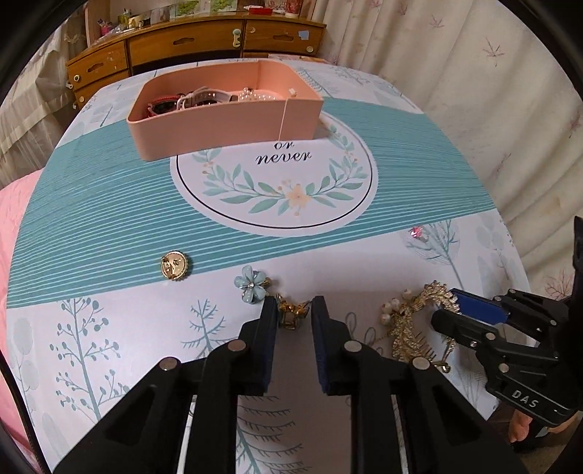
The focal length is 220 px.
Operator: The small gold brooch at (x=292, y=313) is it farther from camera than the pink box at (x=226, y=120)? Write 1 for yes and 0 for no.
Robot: 0
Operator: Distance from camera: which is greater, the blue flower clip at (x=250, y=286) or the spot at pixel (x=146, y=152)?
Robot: Farther: the spot at pixel (x=146, y=152)
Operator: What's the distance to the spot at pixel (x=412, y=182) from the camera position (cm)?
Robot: Close to 21.5 cm.
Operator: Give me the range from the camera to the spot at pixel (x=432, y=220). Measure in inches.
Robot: Somewhere near 7.6 in.
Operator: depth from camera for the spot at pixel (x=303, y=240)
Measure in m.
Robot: 0.157 m from the camera.
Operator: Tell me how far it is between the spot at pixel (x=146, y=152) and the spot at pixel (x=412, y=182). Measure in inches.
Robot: Looks like 10.7 in.
